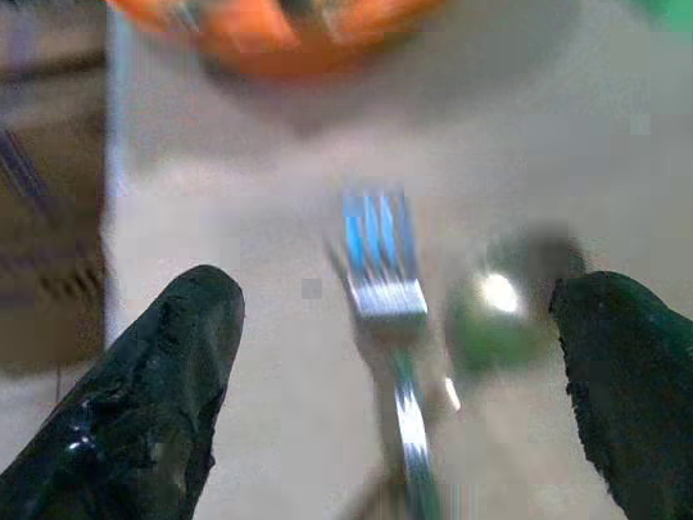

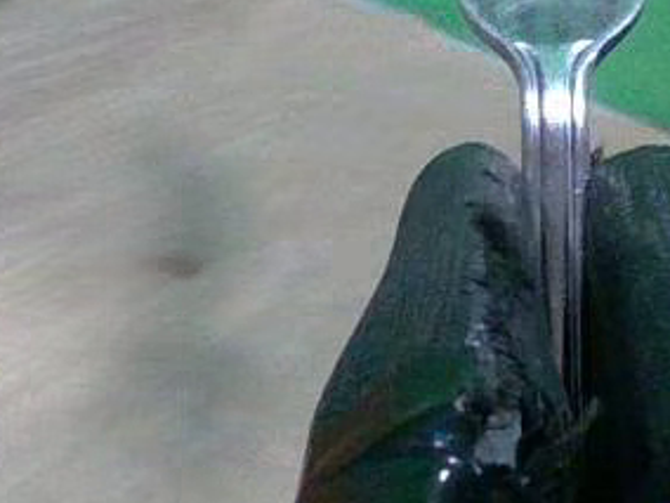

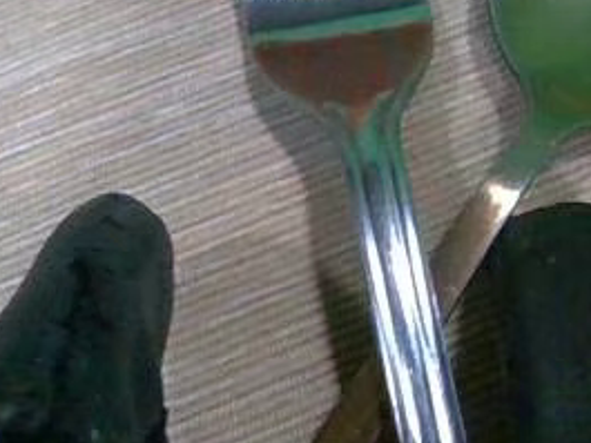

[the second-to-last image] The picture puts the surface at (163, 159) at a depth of 305 mm.
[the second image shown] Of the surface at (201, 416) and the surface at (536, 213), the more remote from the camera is the surface at (201, 416).
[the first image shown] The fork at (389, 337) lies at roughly 177 mm from the camera.
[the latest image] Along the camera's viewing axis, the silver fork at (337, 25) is 114 mm out.
